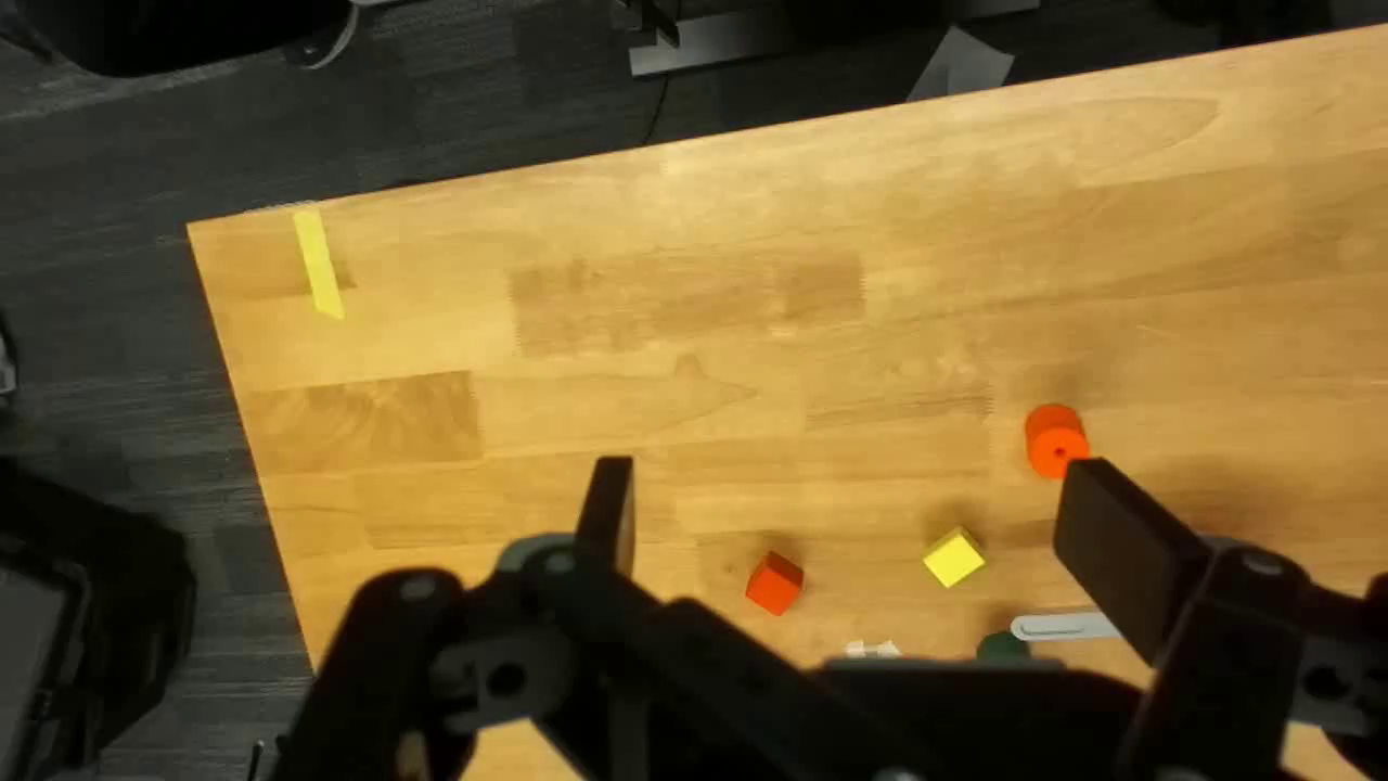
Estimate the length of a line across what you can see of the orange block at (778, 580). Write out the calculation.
Actual size ~ 4.1 cm
Endpoints: (761, 606), (791, 561)
Size in the image = sqrt((791 - 761)**2 + (606 - 561)**2) = 54 px
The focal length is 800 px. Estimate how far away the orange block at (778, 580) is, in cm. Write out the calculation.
Distance from the camera = focal length * actual size / size in the image = 800 * 4.1 / 54 = 60.7 cm
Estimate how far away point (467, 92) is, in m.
1.341
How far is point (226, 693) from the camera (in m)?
1.802
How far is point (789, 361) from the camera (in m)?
0.592
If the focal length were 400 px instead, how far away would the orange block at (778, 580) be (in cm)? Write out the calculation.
Distance from the camera = focal length * actual size / size in the image = 400 * 4.1 / 54 = 30.4 cm
